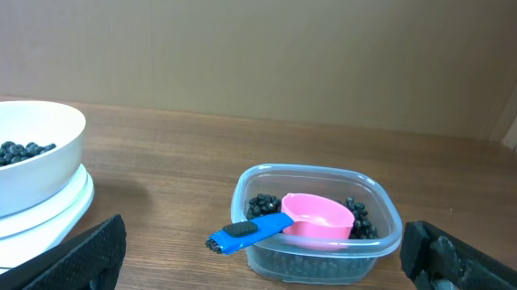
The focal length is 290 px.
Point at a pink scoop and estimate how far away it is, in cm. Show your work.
Location: (319, 214)
Edge pixels: (282, 212), (353, 221)
Size in the image = √((353 - 282)² + (221 - 212)²) = 72 px
Actual size ≈ 7.4 cm
Depth = focal length · actual size / size in the image = 290 · 7.4 / 72 = 29.8 cm
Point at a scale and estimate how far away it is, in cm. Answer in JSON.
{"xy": [23, 234], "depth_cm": 27.7}
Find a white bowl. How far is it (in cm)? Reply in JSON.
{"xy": [45, 123], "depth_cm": 36.7}
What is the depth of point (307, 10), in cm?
54.7
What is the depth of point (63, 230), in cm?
29.4
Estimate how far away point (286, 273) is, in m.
0.269
